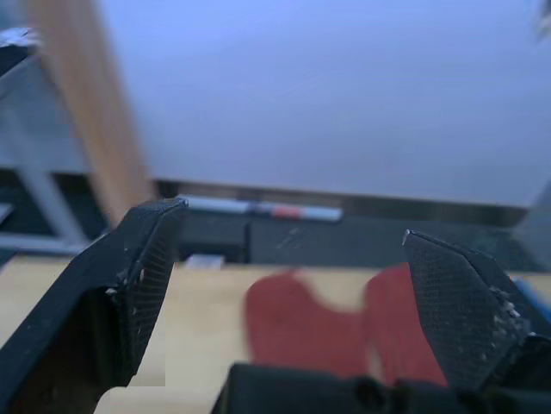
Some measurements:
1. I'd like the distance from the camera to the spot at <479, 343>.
6.8 cm.
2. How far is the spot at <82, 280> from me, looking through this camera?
6.1 cm.
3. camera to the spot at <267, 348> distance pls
25.6 cm.
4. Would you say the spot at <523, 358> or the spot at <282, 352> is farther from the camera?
The spot at <282, 352>.
